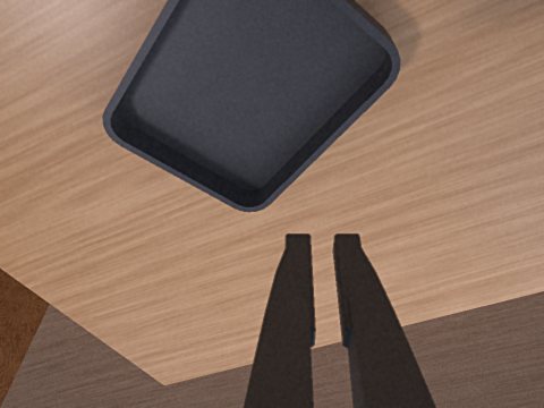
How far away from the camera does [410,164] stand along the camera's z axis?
0.259 m

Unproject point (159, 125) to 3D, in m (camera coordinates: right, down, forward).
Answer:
(-0.062, -0.044, 0.240)

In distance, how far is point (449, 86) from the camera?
0.225 metres

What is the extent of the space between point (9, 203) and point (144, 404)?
2177 mm

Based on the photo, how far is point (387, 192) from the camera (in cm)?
27.3

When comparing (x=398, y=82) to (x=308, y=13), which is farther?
(x=398, y=82)

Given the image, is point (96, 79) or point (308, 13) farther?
point (96, 79)

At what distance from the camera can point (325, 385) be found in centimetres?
202.4

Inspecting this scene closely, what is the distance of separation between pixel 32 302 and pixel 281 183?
22.50 inches

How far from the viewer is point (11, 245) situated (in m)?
0.311

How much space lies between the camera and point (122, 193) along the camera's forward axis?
277 mm

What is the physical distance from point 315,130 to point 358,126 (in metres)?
0.025

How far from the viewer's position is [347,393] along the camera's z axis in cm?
207.6

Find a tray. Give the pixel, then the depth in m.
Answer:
(249, 91), 0.226 m

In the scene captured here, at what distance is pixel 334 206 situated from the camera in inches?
11.12

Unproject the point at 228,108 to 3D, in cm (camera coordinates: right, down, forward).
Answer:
(-2.3, -5.1, 23.2)

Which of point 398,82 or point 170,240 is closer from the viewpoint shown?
point 398,82

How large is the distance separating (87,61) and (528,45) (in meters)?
0.220
